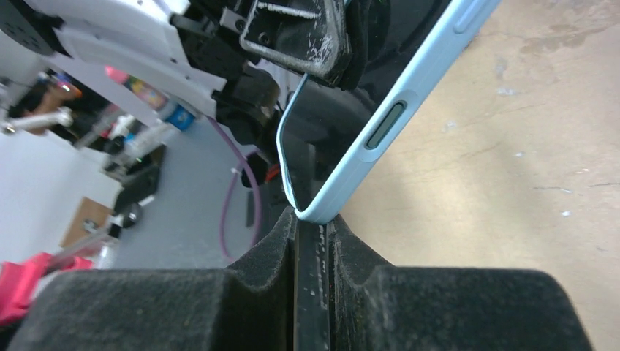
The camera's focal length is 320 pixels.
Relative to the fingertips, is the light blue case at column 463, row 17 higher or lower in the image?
higher
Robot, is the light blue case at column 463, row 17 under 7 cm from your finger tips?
no
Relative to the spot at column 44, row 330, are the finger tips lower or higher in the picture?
higher
